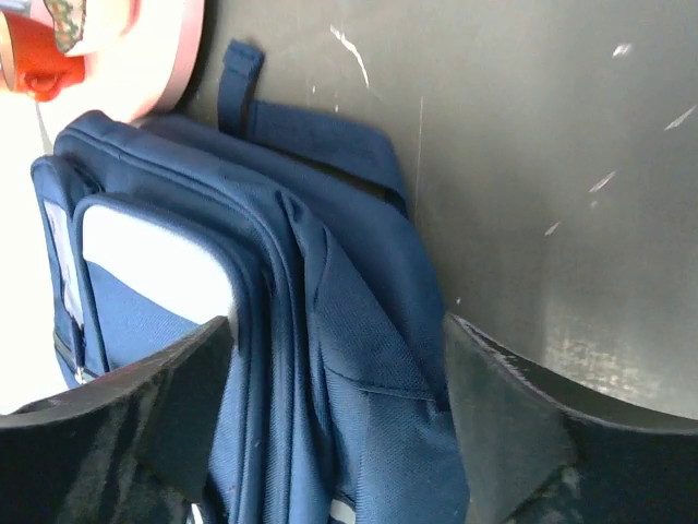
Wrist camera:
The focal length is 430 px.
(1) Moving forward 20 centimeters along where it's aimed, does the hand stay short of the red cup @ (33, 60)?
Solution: yes
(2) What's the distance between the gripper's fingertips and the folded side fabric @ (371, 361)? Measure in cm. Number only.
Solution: 1.9
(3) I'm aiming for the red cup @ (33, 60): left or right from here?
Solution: left
